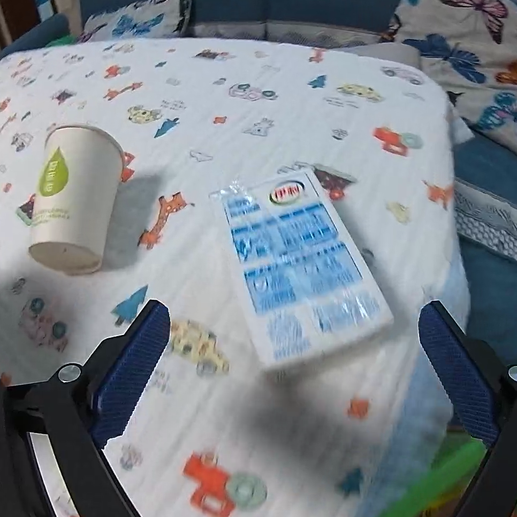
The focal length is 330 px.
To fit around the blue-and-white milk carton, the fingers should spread 61 millimetres.
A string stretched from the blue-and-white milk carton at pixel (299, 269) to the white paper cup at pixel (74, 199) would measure 141 millimetres.
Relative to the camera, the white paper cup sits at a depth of 169 millimetres.
